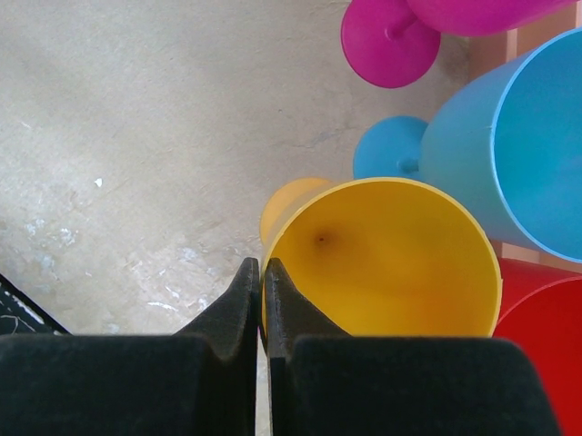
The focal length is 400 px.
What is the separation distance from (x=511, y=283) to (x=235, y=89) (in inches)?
8.34

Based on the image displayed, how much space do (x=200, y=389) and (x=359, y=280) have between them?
0.165 metres

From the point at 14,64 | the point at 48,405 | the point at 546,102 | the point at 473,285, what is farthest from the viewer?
the point at 14,64

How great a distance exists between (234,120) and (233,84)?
0.025m

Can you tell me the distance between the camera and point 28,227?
267 mm

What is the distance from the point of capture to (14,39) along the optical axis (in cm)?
25.5

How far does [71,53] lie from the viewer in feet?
0.859

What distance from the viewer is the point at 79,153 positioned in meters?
0.268

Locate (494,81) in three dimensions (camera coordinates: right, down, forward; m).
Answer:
(0.073, -0.049, 0.146)

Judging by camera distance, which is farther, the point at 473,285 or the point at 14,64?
the point at 14,64

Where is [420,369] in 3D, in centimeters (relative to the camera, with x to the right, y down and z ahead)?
(1.1, 1.2, 3.3)

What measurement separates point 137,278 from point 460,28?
250 mm

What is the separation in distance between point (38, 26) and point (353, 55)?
0.718ft

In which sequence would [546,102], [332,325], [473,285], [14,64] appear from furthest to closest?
[14,64]
[546,102]
[473,285]
[332,325]

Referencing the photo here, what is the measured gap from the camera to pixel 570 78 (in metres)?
0.165

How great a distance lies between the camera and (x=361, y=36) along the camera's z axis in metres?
0.289

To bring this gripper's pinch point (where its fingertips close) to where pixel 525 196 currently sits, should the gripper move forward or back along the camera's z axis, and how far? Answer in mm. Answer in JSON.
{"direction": "forward", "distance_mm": 58}

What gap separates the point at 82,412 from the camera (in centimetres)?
2.9

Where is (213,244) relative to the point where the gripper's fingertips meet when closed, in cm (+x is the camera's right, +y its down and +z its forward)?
(-4.7, 0.2, 13.9)

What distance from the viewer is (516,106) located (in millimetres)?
193

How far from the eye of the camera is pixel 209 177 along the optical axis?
0.284 m

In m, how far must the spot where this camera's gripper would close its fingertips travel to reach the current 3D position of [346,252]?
0.064

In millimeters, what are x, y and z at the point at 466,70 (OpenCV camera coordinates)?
(132, -111, 306)

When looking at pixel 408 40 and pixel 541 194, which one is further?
pixel 408 40

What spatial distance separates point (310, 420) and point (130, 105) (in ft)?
0.927

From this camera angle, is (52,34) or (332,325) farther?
(52,34)

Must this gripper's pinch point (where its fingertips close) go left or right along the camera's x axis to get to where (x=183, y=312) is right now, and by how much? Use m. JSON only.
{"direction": "left", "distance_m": 0.070}
